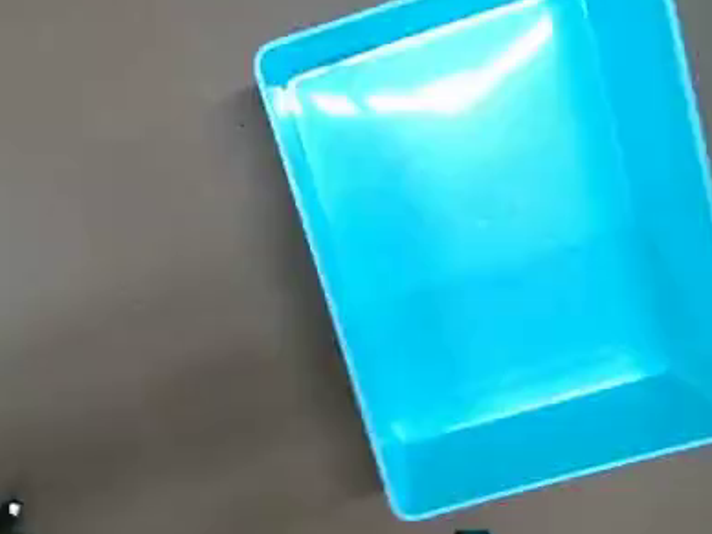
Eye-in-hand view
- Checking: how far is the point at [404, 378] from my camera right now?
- 56 centimetres
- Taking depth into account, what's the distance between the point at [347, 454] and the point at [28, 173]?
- 33 centimetres
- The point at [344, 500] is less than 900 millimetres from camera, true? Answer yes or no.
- yes
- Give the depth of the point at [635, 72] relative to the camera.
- 48 centimetres
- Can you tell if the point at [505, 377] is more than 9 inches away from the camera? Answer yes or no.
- yes
